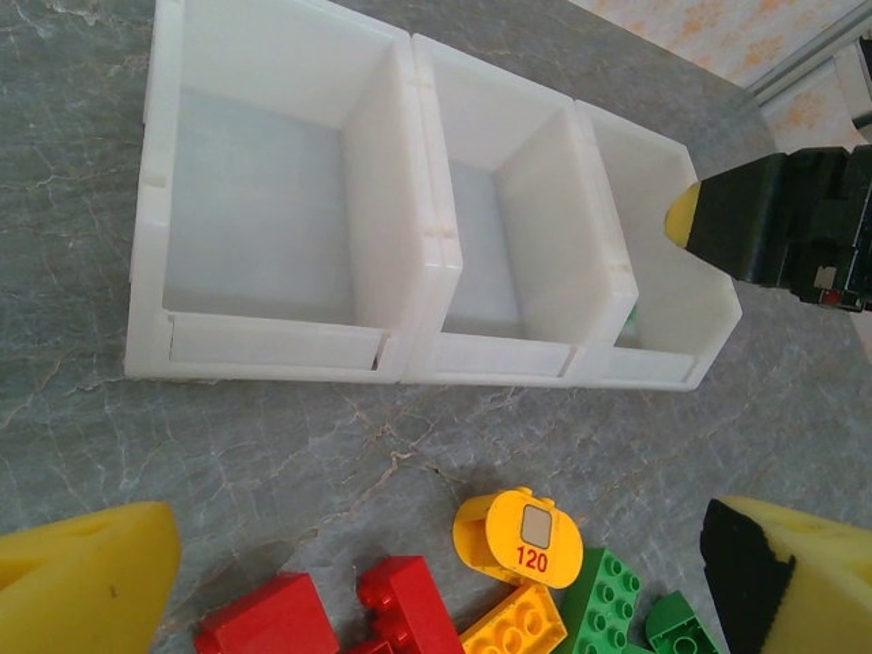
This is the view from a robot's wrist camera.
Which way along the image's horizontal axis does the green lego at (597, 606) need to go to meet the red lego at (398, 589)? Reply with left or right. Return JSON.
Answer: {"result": "left"}
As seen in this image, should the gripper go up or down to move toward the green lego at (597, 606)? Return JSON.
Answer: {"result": "down"}
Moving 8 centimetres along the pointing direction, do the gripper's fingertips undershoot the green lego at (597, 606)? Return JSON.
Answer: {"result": true}
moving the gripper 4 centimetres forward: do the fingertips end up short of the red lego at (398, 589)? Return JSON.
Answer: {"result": true}
